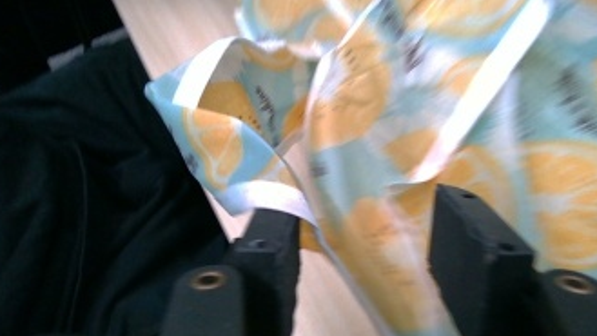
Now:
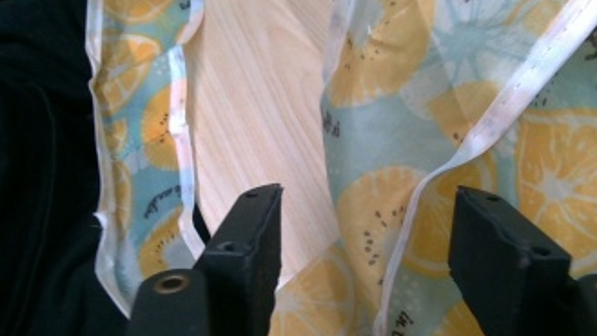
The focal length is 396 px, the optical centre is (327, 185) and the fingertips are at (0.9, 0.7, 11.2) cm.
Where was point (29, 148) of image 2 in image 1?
[69, 194]
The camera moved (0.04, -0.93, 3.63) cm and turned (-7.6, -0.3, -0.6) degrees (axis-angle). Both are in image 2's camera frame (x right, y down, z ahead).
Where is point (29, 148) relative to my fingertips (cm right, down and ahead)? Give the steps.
In image 1: (69, 194)
Lens distortion: small
Corrected for the turn = (69, 194) rotated by (7.6, 0.3, 0.6) degrees = (71, 139)
Disparity in x = 71 - 29 = 42 px
Pixels from centre = 71 - 327 = -256 px
Depth = (focal length * move right - pixels from centre * move ahead) / disparity = (396 * 0.04 - (-256) * 3.63) / 42 = (15.84 - (-929.28)) / 42 = 945.12 / 42 = 22.5 cm
Right of the camera ~ -17.1 cm
Down from the camera ~ -2.1 cm
From the fingertips = (right, down, depth) - fingertips = (-17.1, -2.1, 22.5) - (0.9, 0.7, 11.2) = (-18.0, -2.8, 11.3) cm
Is that point where the fingertips would close? no
